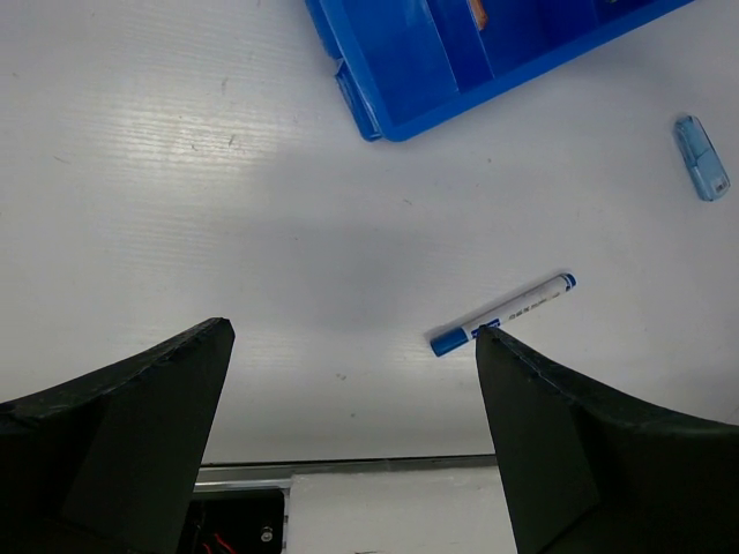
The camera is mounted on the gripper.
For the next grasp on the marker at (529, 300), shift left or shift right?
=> right
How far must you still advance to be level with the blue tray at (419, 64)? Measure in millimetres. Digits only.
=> 264
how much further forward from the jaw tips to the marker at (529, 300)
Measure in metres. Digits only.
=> 0.163
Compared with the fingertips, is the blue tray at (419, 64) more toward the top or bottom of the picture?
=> top
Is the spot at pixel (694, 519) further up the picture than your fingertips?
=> no
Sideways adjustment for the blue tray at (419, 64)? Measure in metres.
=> 0.042 right
